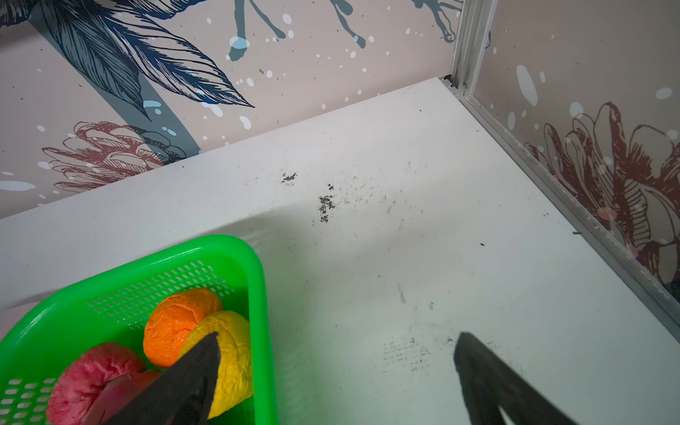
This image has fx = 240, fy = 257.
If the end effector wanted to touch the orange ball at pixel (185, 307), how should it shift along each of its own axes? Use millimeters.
left: 155, then down: 101, then forward: 109

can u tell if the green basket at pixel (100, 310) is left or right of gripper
left

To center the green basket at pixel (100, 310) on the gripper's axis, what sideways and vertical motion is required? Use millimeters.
left: 263, then down: 121

